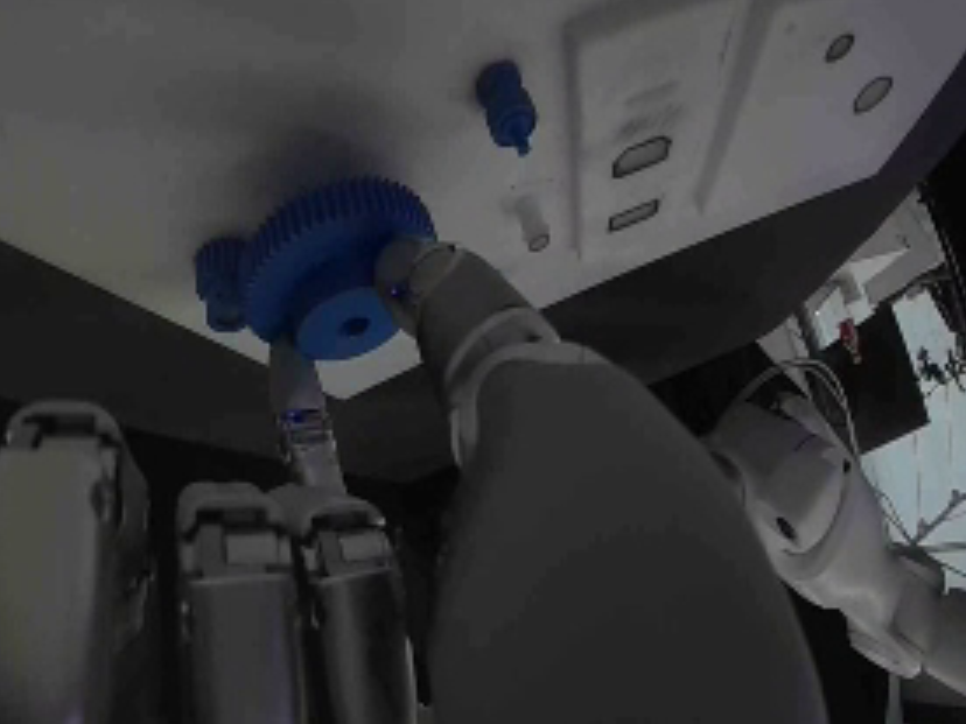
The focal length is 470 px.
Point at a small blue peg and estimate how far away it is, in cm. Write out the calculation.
Position in the image: (505, 113)
Edge pixels: (488, 64), (525, 150)
Size in pixels = √((525 - 488)² + (150 - 64)²) = 94 px
Physical size ≈ 2.3 cm
Depth = focal length · physical size / size in pixels = 470 · 2.3 / 94 = 11.5 cm
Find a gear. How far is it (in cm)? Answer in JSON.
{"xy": [313, 267], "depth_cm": 13.3}
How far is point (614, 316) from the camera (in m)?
0.329
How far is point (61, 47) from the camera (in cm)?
6.7
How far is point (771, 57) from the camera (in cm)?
11.2
